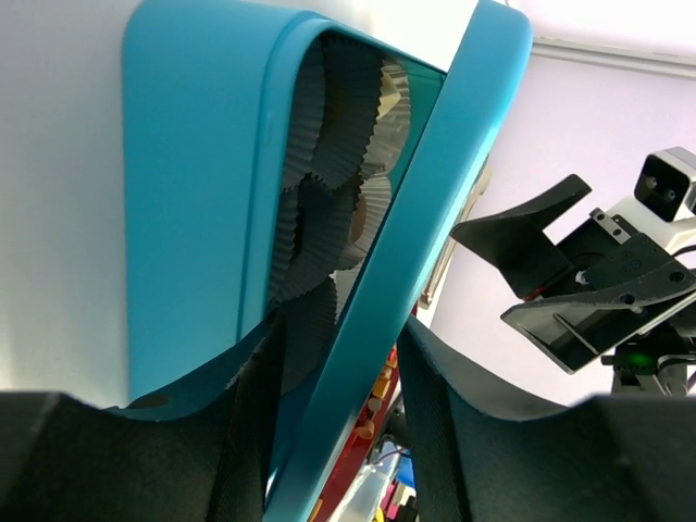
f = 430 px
**Would you say the point at column 646, row 356 is behind the point at column 231, row 377, depth-wise, from the camera's view?
A: Yes B: No**
A

**Depth reading at the point at column 145, row 273?
A: 59.7 cm B: 116.3 cm C: 15.7 cm D: 30.6 cm**
C

**The point at column 415, row 38 is it farther from camera than the point at column 103, row 275?
A: No B: Yes**
B

